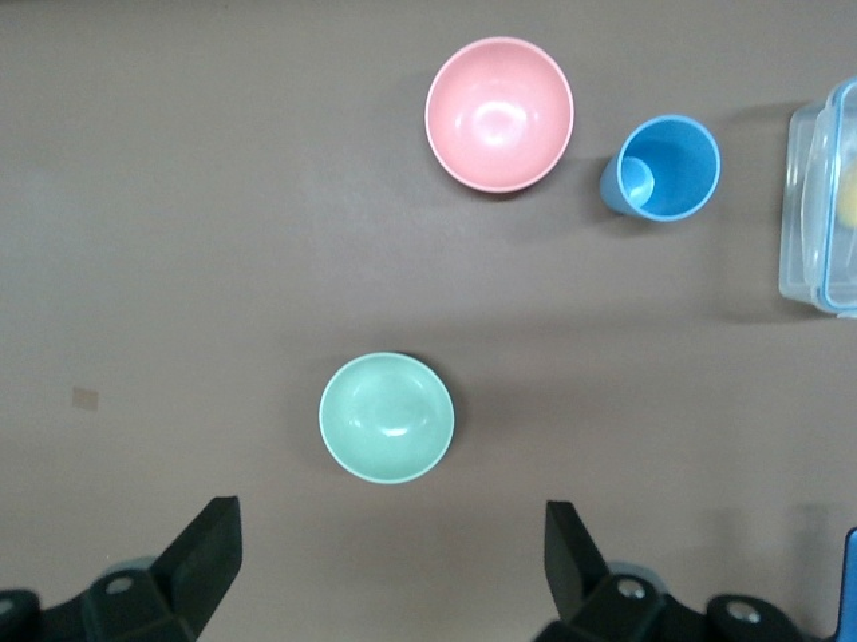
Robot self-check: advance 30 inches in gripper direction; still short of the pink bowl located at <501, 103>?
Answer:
No
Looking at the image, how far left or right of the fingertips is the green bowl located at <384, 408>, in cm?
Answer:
Left: 3.6 centimeters
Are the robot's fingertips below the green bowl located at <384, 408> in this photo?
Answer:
Yes
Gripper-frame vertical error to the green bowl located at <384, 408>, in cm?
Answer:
Down: 7.9 centimeters
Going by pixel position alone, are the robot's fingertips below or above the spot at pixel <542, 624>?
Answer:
Above
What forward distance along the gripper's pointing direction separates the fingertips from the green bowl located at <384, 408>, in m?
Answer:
0.393 meters
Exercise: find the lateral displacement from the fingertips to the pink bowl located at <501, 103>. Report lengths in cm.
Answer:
Right: 8.2 centimeters
